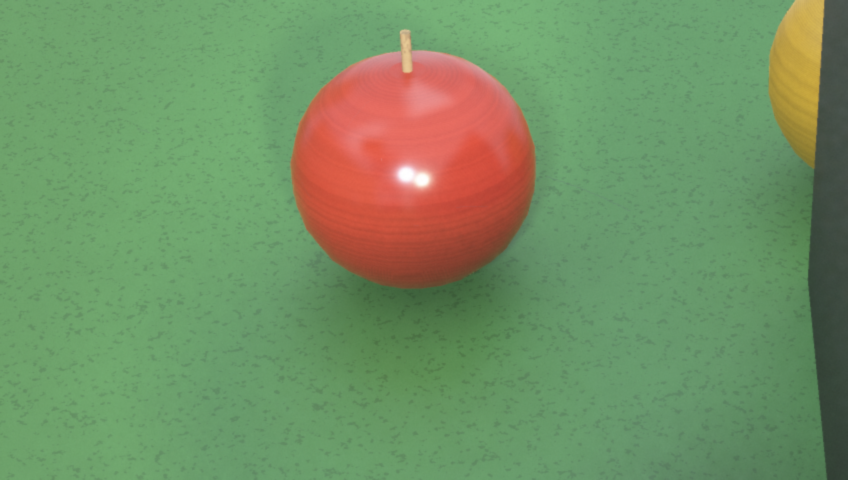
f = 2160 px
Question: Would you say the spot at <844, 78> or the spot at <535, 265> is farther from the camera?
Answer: the spot at <535, 265>

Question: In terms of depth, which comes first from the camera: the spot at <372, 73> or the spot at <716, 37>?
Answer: the spot at <372, 73>

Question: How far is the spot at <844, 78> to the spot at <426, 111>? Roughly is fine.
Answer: 4 inches

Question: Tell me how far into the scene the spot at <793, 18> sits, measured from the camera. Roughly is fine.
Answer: 21 inches

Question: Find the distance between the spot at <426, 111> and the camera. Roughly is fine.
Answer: 20 inches

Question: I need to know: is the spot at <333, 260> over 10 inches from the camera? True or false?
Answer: true

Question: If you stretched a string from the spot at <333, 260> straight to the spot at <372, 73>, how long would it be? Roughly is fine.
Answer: 2 inches

